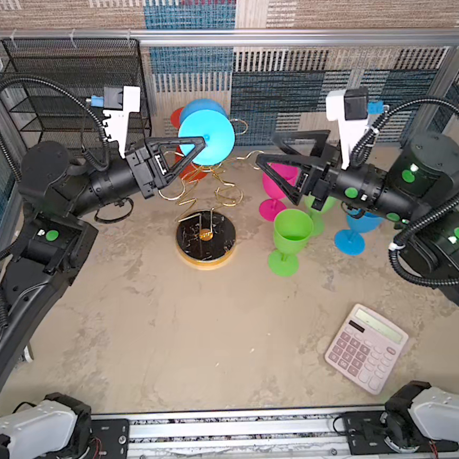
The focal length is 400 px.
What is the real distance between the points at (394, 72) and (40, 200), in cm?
99.5
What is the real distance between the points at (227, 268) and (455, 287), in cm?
58.3
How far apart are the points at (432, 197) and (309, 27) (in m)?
0.659
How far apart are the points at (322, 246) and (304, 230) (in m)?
0.156
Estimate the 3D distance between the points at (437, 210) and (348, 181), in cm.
10.4
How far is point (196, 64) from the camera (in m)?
1.048
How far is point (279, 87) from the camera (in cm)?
111.2
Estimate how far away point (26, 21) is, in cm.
93.6
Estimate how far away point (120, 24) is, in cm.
95.2
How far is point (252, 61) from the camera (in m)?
1.046
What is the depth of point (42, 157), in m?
0.452
